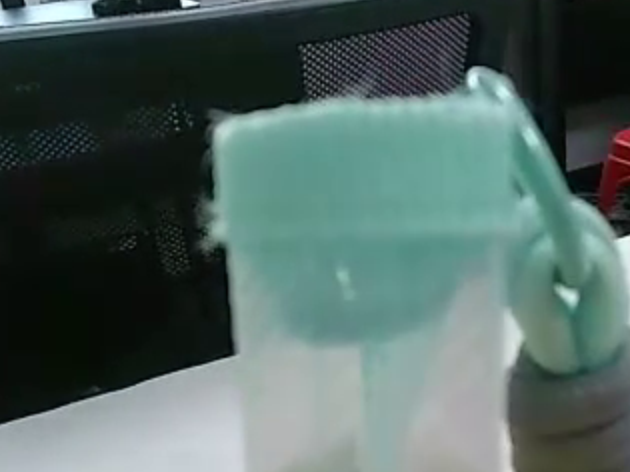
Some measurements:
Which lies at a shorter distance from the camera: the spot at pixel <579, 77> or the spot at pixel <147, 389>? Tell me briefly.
That's the spot at pixel <147, 389>.

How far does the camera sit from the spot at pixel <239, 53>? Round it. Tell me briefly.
The camera is 59 cm from the spot at pixel <239, 53>.

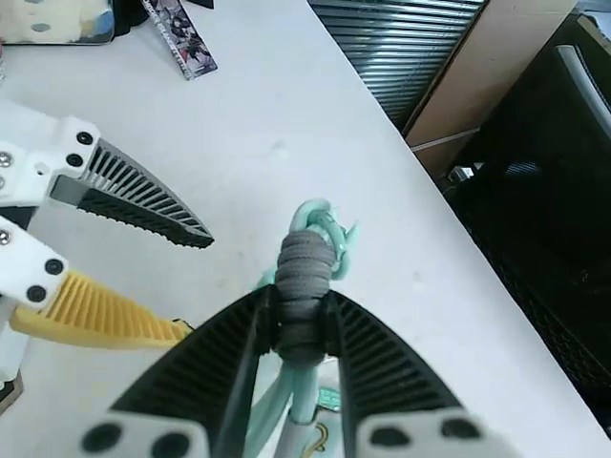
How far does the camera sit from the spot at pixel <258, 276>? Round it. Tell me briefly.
The camera is 42 cm from the spot at pixel <258, 276>.

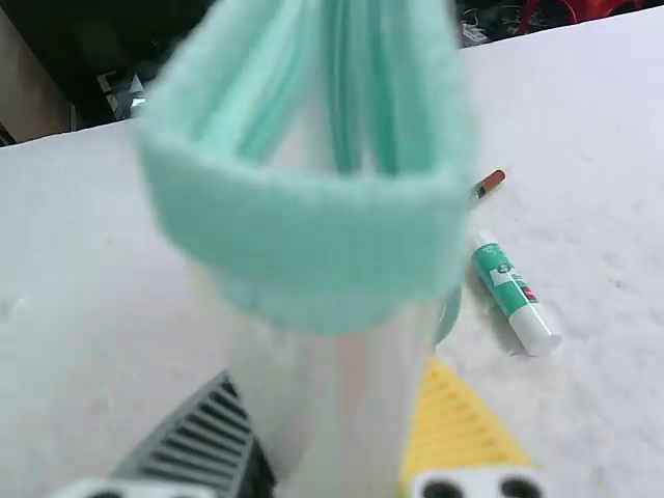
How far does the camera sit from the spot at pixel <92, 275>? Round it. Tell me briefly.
The camera is 31 cm from the spot at pixel <92, 275>.

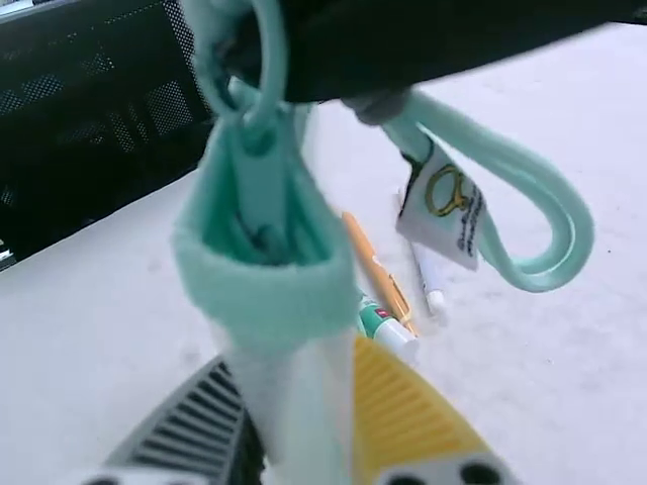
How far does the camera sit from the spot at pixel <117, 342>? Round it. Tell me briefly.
The camera is 33 cm from the spot at pixel <117, 342>.

